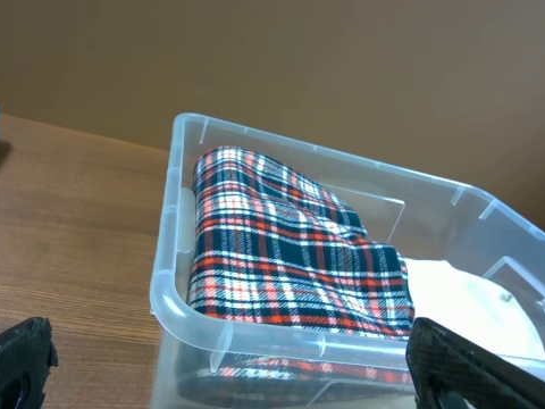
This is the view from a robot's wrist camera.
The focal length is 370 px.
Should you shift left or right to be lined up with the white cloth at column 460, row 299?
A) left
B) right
B)
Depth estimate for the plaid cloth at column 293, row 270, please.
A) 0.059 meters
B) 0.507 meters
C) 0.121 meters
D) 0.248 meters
D)
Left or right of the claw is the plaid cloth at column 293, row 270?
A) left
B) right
B)
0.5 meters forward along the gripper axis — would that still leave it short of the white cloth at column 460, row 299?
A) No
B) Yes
A)
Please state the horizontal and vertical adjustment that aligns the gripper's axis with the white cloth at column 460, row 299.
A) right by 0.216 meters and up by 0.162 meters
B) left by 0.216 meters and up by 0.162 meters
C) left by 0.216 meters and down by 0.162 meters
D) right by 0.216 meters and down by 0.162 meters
D)
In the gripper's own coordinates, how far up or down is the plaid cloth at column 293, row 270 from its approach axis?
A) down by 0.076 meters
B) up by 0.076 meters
A)
